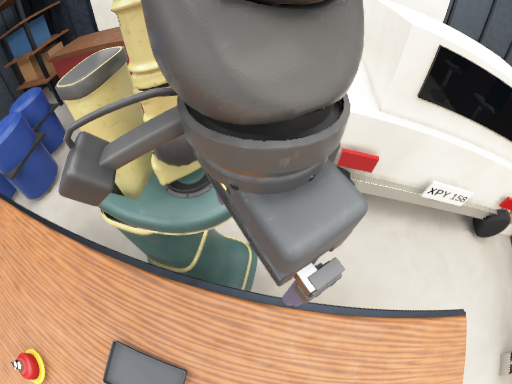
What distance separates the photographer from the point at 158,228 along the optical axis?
44.7 centimetres

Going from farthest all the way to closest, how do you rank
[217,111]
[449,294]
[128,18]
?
[449,294]
[128,18]
[217,111]

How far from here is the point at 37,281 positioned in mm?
534

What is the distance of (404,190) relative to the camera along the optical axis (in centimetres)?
131.7

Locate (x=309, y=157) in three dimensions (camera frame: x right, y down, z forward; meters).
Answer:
(0.017, -0.011, 0.075)

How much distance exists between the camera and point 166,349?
483 mm

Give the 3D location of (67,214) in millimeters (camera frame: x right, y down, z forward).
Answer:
(-1629, 194, 1568)

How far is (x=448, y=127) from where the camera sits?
0.970 m

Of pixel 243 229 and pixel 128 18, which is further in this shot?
pixel 128 18

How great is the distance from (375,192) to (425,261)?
719 mm

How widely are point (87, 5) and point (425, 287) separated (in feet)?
15.279

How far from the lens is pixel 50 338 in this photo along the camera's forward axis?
0.436 m

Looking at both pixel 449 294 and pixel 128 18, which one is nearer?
pixel 128 18

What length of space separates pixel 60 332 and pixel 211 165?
82.7 cm

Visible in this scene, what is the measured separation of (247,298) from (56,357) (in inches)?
26.11

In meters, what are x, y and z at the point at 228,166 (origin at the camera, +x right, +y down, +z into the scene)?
(-0.009, -0.008, 0.078)

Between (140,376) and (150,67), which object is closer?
(150,67)

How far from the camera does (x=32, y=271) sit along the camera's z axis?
0.550 metres

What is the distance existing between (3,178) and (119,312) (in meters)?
2.525

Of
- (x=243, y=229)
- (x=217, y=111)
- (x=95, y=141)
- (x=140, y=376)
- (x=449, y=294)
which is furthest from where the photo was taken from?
(x=449, y=294)

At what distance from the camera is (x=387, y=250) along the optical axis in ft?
4.797

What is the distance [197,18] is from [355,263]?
161.7 centimetres

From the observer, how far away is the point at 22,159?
4.263ft
